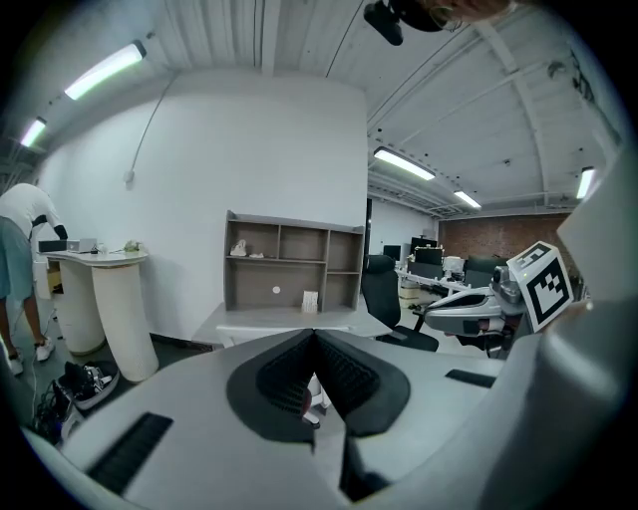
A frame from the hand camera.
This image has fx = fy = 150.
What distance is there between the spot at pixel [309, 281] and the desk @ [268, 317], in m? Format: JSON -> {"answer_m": 0.375}
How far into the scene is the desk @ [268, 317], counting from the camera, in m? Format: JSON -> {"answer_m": 0.823}
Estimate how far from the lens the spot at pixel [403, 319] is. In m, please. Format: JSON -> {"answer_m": 2.420}
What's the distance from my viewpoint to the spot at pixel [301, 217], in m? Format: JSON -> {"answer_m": 1.021}
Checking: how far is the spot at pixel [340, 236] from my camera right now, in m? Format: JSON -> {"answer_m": 1.099}
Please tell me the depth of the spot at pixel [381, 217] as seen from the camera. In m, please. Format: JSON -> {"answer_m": 4.207}
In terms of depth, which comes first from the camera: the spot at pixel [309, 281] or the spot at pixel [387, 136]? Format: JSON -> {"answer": "spot at pixel [309, 281]"}
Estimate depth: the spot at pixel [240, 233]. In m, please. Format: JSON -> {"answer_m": 0.916}
